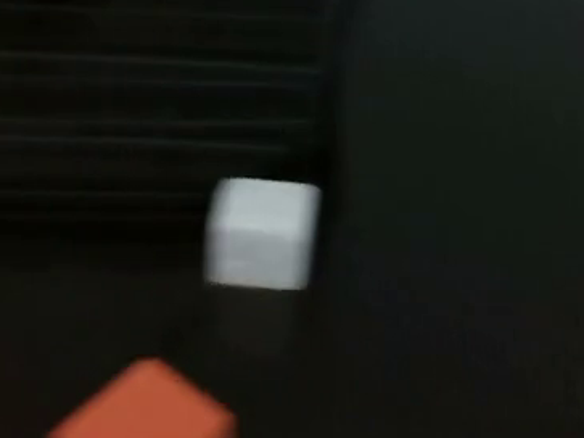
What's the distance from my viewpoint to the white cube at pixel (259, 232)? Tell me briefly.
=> Looks like 37.8 centimeters.
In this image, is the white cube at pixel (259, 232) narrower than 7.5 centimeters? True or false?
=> true
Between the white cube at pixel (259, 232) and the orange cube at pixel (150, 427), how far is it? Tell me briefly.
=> Roughly 9.9 centimeters.
